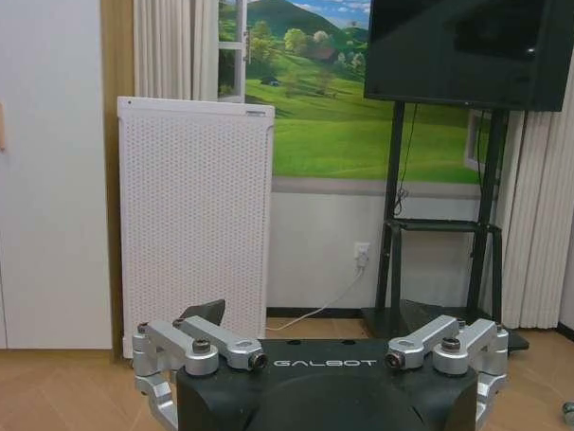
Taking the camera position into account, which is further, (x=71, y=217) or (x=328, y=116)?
(x=328, y=116)

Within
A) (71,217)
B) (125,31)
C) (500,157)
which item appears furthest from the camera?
(500,157)

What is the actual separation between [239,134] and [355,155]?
2.532 feet

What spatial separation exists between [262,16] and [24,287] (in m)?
1.559

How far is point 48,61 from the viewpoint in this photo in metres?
1.317

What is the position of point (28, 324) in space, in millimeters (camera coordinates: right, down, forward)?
(-1008, 427, 1460)

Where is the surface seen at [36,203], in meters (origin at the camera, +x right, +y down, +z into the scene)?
(-0.926, -0.045, 1.390)

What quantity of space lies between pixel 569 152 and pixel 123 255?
2.133 meters

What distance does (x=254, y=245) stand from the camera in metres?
1.440

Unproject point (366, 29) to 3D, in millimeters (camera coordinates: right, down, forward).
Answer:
(388, -907, 1824)

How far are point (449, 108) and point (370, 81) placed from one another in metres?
0.550

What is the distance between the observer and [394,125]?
1794 millimetres

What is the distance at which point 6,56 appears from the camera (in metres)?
1.307

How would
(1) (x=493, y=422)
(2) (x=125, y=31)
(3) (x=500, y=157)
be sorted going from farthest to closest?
(3) (x=500, y=157), (2) (x=125, y=31), (1) (x=493, y=422)

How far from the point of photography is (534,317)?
1.975 meters

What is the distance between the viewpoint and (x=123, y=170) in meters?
1.359

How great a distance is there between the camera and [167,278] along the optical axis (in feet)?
4.718

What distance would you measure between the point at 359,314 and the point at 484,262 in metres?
0.744

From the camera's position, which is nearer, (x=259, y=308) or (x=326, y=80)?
(x=259, y=308)

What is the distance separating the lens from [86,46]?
1.317 meters

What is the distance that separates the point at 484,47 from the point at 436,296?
1283 mm

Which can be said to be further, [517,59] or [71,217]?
[517,59]

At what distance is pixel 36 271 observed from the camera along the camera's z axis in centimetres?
142.9
